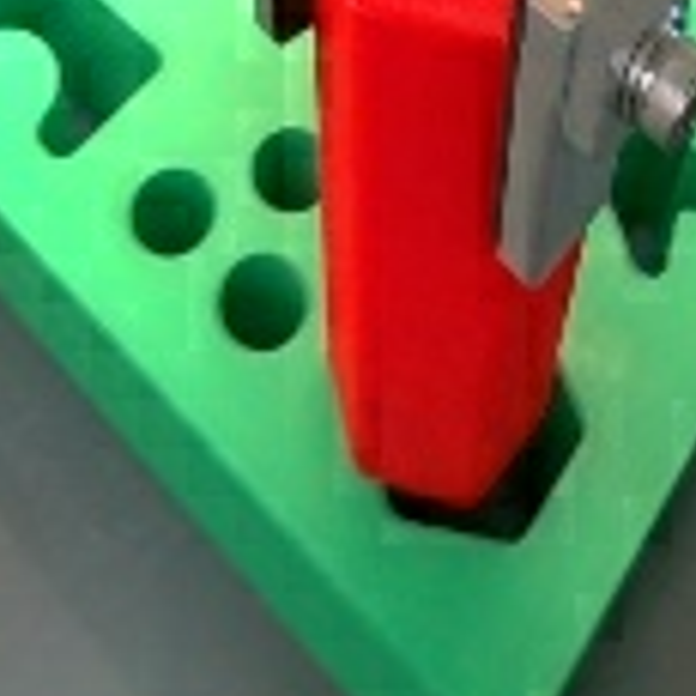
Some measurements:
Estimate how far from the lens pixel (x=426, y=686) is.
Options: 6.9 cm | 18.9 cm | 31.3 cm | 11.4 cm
18.9 cm
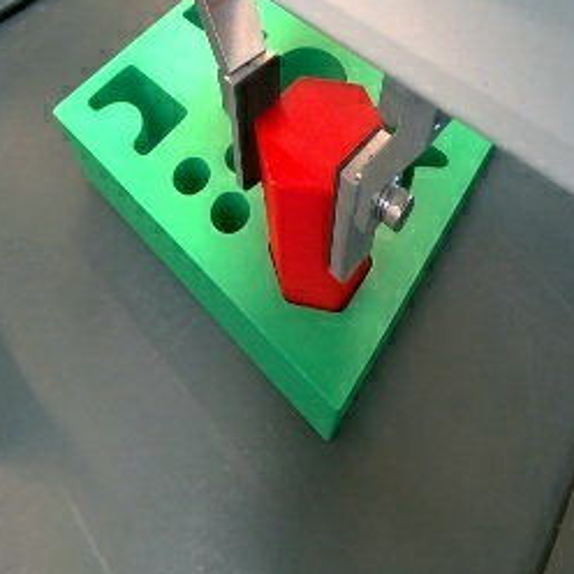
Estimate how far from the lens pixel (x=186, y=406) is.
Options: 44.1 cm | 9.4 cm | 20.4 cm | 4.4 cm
20.4 cm
